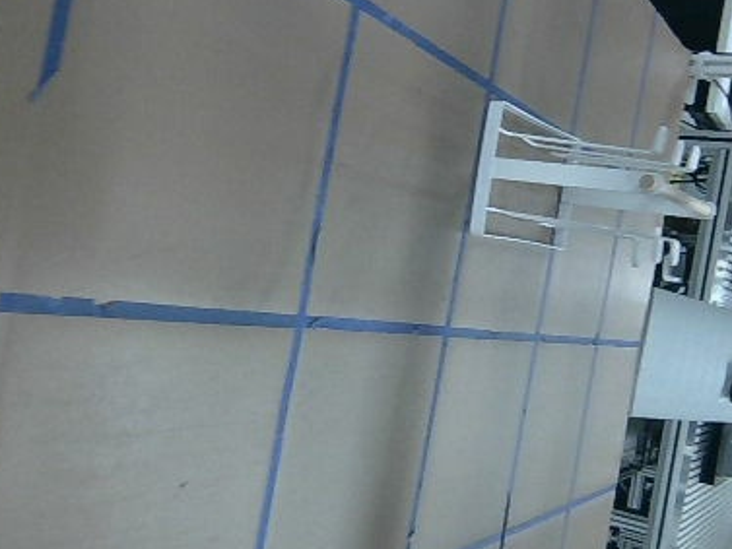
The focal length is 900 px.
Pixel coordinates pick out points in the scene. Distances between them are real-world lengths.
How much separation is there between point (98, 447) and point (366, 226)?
0.292 m

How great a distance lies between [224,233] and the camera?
0.595 metres

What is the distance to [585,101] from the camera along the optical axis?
41.27 inches

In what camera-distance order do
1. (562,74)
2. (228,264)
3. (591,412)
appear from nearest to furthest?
(228,264), (562,74), (591,412)

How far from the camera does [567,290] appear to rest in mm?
1066

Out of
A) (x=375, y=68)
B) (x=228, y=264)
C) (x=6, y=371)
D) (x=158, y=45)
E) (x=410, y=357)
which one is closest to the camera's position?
(x=6, y=371)

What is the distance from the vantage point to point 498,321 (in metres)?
0.942

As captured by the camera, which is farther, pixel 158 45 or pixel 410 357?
pixel 410 357

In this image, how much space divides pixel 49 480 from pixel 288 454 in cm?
22.5

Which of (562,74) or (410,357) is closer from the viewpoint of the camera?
(410,357)

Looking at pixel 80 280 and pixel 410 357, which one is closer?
pixel 80 280

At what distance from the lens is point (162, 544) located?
1.933ft

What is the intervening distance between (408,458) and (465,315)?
152mm

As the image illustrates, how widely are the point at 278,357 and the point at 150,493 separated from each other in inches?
5.51

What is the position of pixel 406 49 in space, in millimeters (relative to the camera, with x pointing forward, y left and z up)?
(742, -34, 186)

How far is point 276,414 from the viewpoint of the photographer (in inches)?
26.46

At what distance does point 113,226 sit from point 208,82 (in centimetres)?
11.2

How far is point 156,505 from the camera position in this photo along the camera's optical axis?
579 millimetres

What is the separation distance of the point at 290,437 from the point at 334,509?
0.101 metres

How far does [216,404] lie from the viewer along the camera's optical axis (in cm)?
61.6

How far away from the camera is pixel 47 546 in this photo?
1.654 feet

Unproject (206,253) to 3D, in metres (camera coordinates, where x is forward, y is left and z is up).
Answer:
(0.584, 0.102, 0.014)

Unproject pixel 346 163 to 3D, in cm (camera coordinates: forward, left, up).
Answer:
(69.7, 1.5, 8.5)
